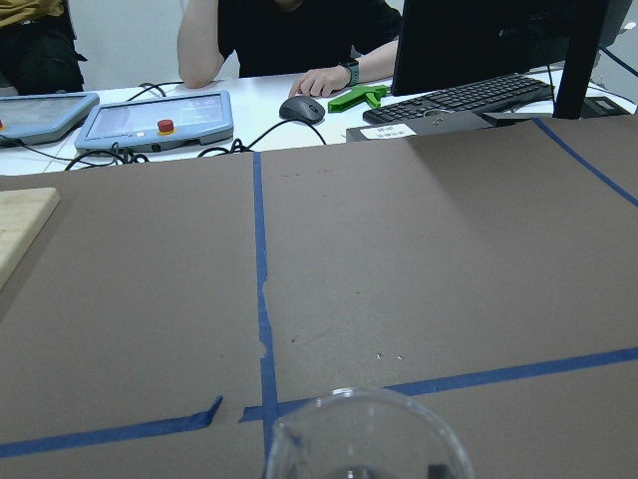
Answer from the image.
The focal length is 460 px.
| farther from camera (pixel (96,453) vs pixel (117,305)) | pixel (117,305) |
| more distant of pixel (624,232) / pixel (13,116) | pixel (13,116) |
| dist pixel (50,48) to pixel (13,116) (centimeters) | 45.2 |
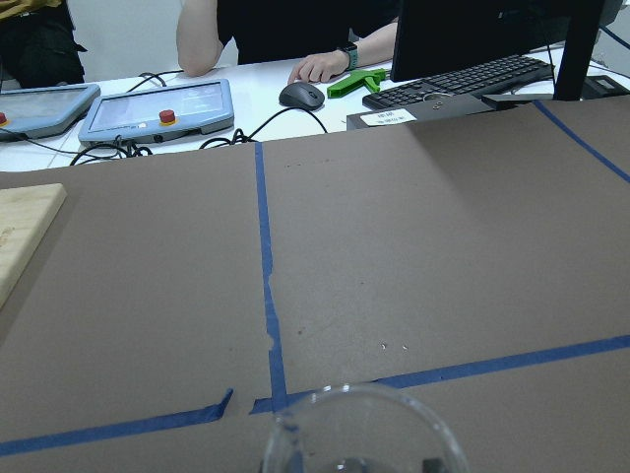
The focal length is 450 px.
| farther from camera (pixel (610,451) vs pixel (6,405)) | pixel (6,405) |
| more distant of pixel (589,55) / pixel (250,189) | pixel (589,55) |
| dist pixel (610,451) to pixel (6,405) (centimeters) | 40.1 |
